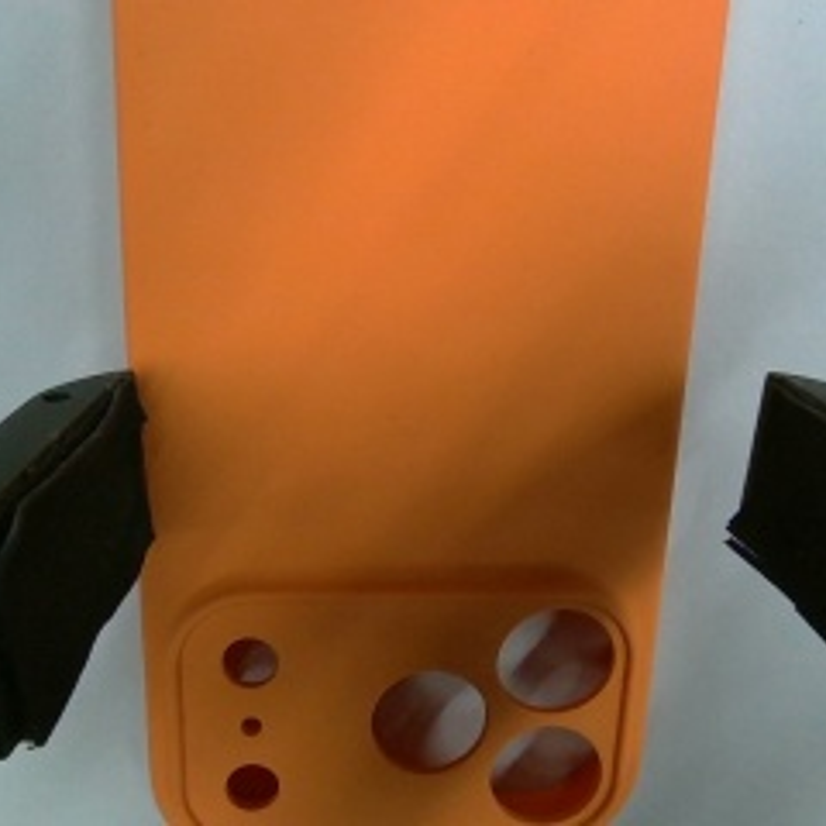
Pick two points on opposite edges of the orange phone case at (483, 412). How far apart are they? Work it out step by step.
Physical span ≈ 6.6 cm
Opposite edges: (149, 412), (679, 412)
Span in the image = 679 - 149 = 530 px
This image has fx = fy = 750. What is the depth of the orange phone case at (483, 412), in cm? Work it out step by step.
Depth = focal length × physical span / span in the image = 750 × 6.6 / 530 = 9.3 cm
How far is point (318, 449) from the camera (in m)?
0.093
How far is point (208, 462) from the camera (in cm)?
9.3
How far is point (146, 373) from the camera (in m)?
0.090
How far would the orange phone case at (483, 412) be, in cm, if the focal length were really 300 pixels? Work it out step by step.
Depth = focal length × physical span / span in the image = 300 × 6.6 / 530 = 3.7 cm
